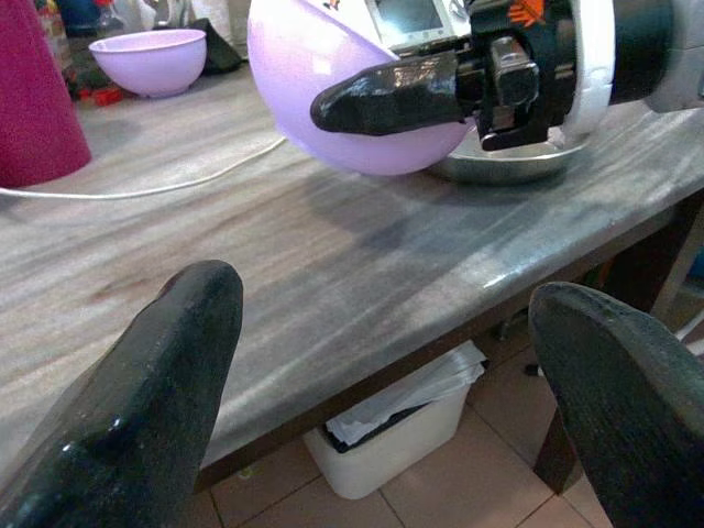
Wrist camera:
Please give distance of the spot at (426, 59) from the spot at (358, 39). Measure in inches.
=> 1.3
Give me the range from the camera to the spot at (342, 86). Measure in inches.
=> 7.4
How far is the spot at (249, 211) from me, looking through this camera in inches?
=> 11.9
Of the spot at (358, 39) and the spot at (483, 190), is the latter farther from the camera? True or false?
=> True
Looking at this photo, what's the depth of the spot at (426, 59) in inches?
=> 6.9
